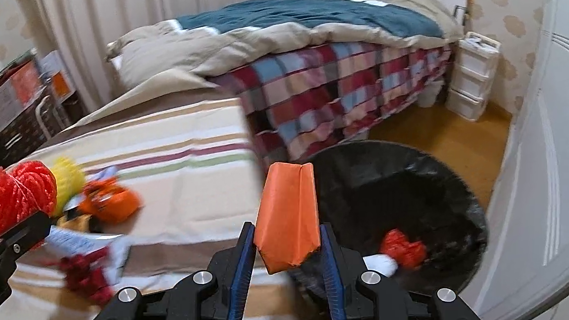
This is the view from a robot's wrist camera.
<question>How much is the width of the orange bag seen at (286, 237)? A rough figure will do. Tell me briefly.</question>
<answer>That'd be about 3 centimeters.</answer>
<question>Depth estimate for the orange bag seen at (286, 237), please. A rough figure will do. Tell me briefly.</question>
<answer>Around 11 centimeters.</answer>
